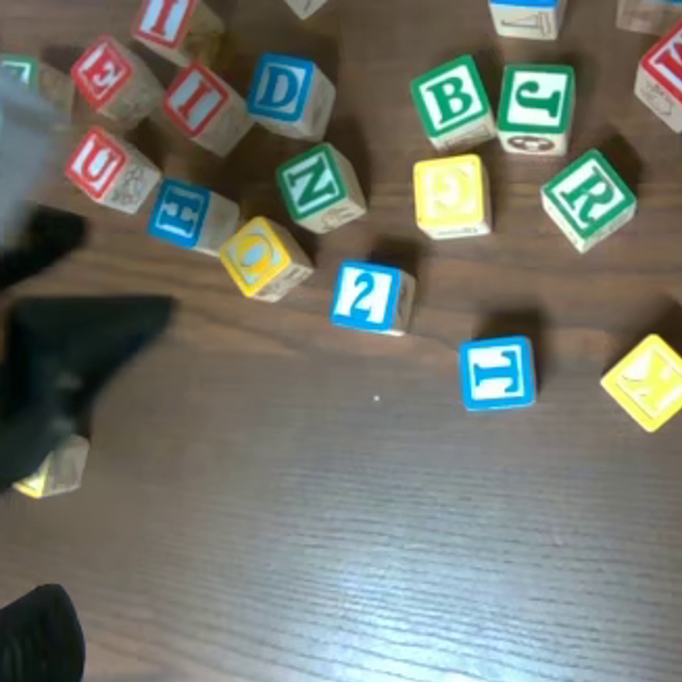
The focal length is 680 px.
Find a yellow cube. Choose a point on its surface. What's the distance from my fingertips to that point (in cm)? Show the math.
Where the fingertips would meet: pixel (396, 620), depth ≈ 9.5 cm
Yellow cube: pixel (651, 382), depth ≈ 27.9 cm
Forward = object depth - fingertip depth = 27.9 - 9.5 = 18.4 cm
Right of the fingertips ≈ 10.5 cm
Down from the fingertips ≈ -3.1 cm
Distance = sqrt(forward^2 + right^2 + down^2) = sqrt(18.4^2 + 10.5^2 + (-3.1)^2) = 21.4 cm
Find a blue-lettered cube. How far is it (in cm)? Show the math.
Pixel: (499, 386)
Edge pixels: (459, 377), (532, 370)
Size in pixels = sqrt((532 - 459)^2 + (377 - 370)^2) = 73 px
Physical size ≈ 3.2 cm
Depth = focal length * physical size / size in pixels = 680 * 3.2 / 73 = 29.8 cm
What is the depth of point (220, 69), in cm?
36.6
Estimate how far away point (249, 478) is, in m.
0.361
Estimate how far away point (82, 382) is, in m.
0.234
